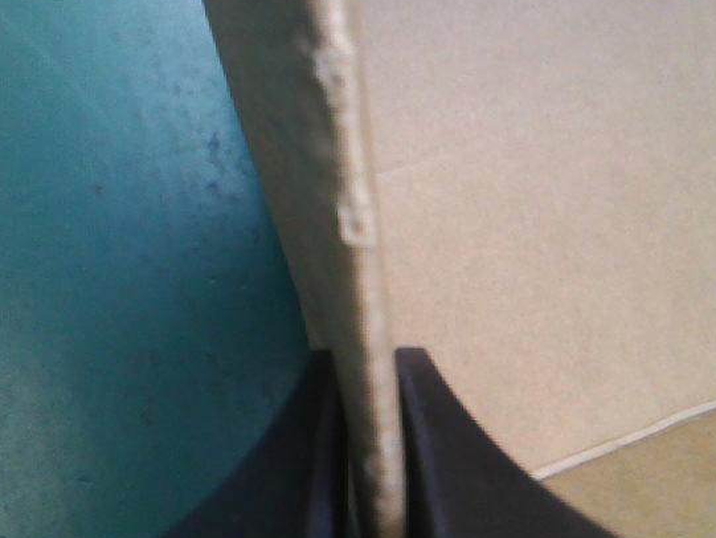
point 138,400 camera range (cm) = 22.6
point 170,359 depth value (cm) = 22.7
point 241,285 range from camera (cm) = 23.0
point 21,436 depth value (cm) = 22.1
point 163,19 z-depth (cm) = 22.0
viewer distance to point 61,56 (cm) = 21.5
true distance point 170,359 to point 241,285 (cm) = 3.4
